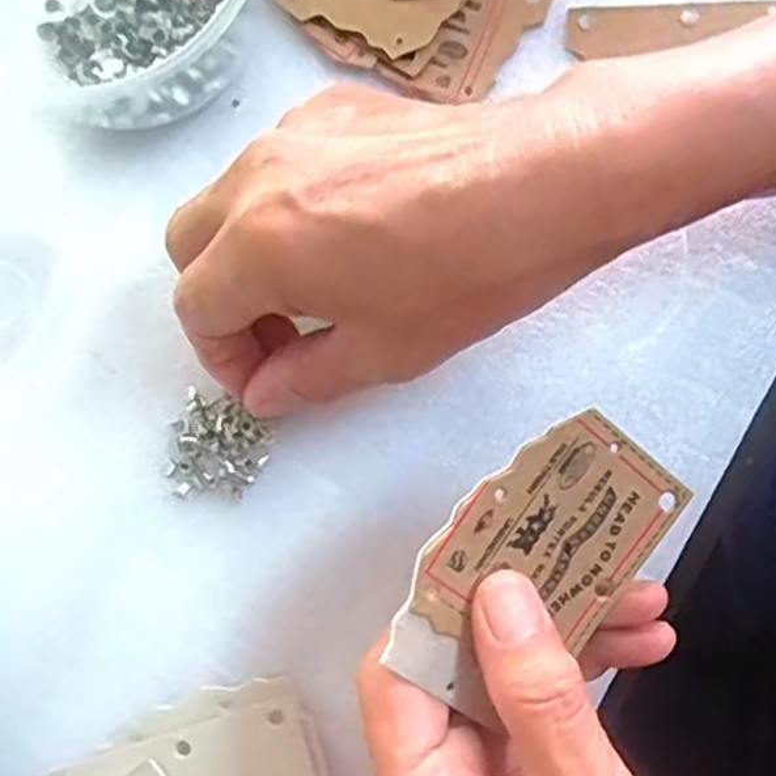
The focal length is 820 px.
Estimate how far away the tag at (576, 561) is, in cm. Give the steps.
Endpoints: (634, 440), (427, 694)
Actual span ≈ 8.6 cm
Span in pixels = √((634 − 427)² + (694 − 440)²) = 328 px
Depth = focal length × actual span ÷ span in pixels = 820 × 8.6 ÷ 328 = 21.5 cm
